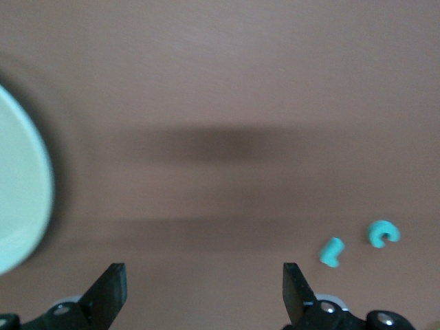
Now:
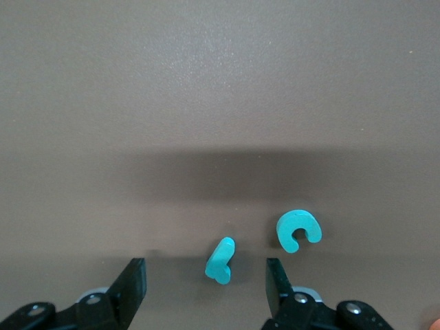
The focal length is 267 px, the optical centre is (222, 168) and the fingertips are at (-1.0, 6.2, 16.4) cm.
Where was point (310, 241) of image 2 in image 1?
[392, 241]
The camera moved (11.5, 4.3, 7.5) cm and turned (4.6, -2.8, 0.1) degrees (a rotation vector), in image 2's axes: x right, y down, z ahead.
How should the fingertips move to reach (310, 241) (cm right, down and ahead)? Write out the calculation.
In image 1: (392, 241)
Lens distortion: small
With the camera's turn undone = (392, 241) rotated by (-4.6, 2.8, -0.1) degrees = (416, 267)
Parallax in x = 416 - 310 = 106 px
Pixels from centre = 416 - 222 = 194 px
Depth = (focal length * move right - pixels from centre * move ahead) / parallax = (267 * 11.5 - 194 * 7.5) / 106 = (3070.5 - 1455) / 106 = 1615.5 / 106 = 15.2 cm
Right of the camera = (x - centre x) * depth / focal length = (310 - 222) * 15.2 / 267 = 5.0 cm
Down from the camera = (y - centre y) * depth / focal length = (241 - 168) * 15.2 / 267 = 4.2 cm
From the fingertips = (right, down, depth) - fingertips = (5.0, 4.2, 15.2) - (-1.0, 6.2, 16.4) = (6.0, -2.0, -1.2) cm
Between the fingers? no
